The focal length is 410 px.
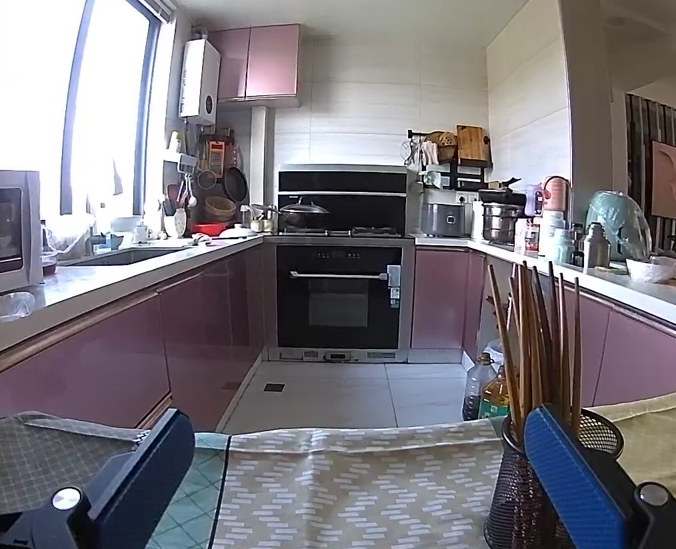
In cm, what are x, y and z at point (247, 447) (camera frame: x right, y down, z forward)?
(-8.7, 16.1, 35.5)

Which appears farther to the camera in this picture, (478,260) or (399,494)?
(478,260)

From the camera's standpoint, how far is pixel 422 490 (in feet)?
1.024

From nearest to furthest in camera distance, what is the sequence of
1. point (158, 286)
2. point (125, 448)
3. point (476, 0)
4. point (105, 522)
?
point (105, 522) → point (125, 448) → point (158, 286) → point (476, 0)

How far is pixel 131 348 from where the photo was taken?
2.923 feet

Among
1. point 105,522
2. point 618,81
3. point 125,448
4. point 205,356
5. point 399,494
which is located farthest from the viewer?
point 618,81

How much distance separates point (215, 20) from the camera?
7.554ft

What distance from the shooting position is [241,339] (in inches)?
79.42

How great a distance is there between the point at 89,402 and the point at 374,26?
2769 mm

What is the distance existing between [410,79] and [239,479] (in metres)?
2.965

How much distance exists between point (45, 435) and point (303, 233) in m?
2.167

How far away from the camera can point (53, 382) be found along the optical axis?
0.578 meters

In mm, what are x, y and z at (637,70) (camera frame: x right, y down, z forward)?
(2338, -1670, 2319)

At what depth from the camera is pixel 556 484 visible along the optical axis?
83mm

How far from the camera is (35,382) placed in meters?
0.529

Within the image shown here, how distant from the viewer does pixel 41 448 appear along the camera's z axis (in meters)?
0.304

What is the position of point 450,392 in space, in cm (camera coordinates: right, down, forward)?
(59.8, 63.0, 207.6)

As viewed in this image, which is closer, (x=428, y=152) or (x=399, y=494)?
(x=399, y=494)

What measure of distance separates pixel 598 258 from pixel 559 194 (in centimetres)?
52.2

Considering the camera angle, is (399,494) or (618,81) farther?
(618,81)

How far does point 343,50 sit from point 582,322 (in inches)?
99.65

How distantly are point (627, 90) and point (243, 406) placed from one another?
3.731m

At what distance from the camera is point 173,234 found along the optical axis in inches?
86.06
